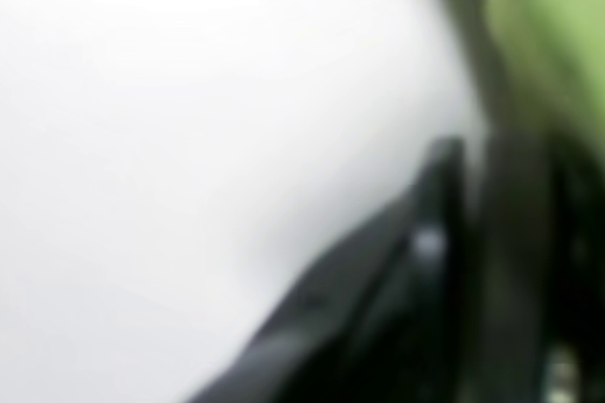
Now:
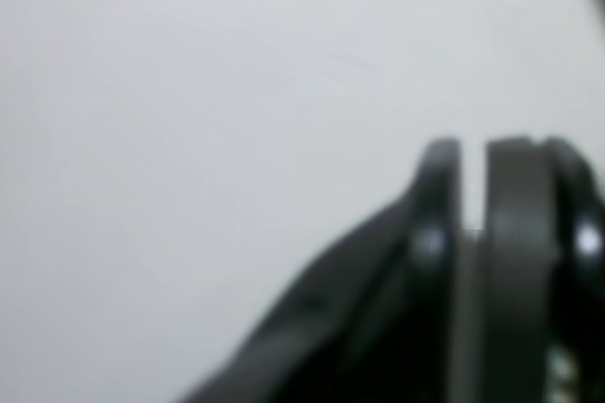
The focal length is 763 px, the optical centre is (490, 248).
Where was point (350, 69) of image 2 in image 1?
out of view
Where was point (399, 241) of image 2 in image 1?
on the gripper
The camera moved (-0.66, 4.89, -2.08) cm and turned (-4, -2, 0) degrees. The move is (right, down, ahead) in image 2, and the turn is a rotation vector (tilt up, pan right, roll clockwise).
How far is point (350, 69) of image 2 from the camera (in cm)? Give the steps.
In image 1: out of view, so can't triangulate
Depth by eye ≈ 12.3 cm
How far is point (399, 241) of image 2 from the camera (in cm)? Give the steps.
In image 1: it moves with the camera, so can't triangulate
Depth by eye ≈ 9.5 cm
